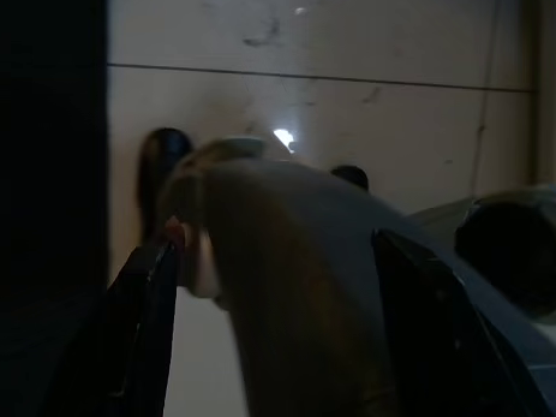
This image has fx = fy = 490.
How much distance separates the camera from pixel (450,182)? Approximately 70.7 cm.
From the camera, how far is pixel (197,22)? 55.5 cm or so.
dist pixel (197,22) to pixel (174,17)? Around 2.7 cm.
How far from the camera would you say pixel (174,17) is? Depth: 54.4 cm.
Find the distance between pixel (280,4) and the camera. Around 59.0 cm.
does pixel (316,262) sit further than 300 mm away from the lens Nope
